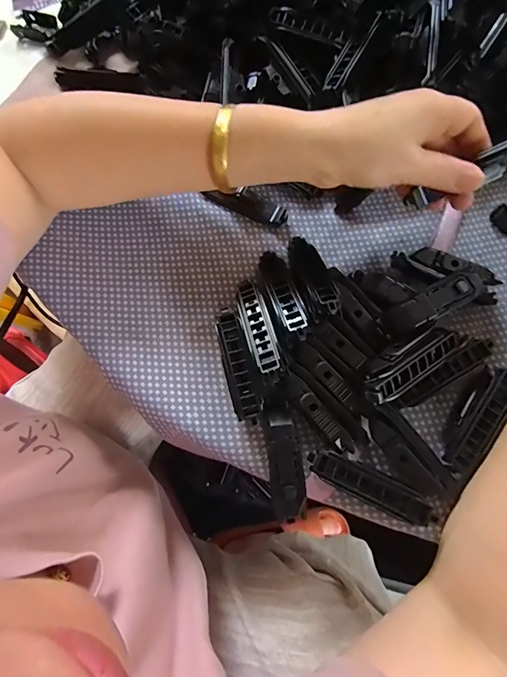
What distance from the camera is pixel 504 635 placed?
21.6 centimetres

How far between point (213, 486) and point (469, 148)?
3.068ft

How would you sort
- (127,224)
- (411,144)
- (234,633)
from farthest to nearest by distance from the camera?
(234,633) → (127,224) → (411,144)

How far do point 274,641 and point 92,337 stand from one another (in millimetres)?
280

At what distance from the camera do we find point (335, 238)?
0.30 m

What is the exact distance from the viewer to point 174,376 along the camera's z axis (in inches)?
10.80

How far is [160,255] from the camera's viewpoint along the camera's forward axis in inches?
11.42

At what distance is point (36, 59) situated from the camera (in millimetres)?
307

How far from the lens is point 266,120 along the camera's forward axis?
0.21 m

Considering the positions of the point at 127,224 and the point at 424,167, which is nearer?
the point at 424,167

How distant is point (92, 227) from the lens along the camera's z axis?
0.957ft

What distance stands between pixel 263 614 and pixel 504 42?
50.1 centimetres

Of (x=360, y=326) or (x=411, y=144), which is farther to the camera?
(x=360, y=326)

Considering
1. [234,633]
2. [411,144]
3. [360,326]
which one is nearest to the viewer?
[411,144]

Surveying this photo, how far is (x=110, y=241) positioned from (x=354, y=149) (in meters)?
0.20

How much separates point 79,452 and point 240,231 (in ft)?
0.68

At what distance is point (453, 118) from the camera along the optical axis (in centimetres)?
22.1

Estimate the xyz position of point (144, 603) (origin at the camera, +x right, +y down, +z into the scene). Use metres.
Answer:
(-0.066, 0.156, 0.234)

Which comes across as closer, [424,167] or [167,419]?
[424,167]

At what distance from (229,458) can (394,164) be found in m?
0.22

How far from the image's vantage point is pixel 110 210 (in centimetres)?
29.3

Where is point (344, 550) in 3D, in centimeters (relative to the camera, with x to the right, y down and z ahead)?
(11.4, 26.7, 50.9)

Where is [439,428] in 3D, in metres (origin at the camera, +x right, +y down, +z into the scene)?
(0.131, 0.062, 0.280)
